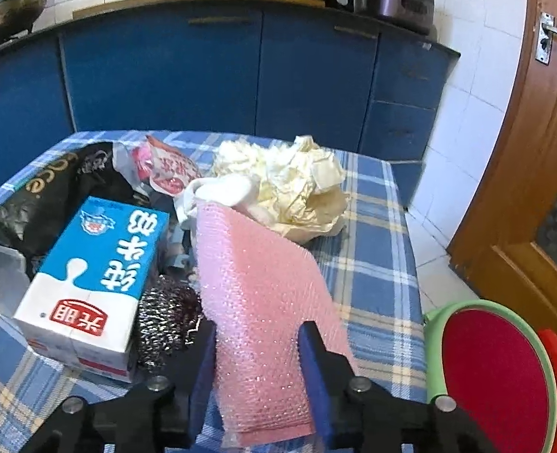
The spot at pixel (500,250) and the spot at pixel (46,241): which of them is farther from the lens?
spot at pixel (500,250)
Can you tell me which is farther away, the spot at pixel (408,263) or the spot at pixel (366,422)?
spot at pixel (408,263)
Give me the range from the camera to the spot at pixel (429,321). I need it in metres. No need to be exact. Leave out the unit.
0.26
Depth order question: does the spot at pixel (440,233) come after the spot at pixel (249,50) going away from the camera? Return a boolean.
True
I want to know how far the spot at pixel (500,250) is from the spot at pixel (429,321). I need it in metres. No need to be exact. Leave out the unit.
0.83
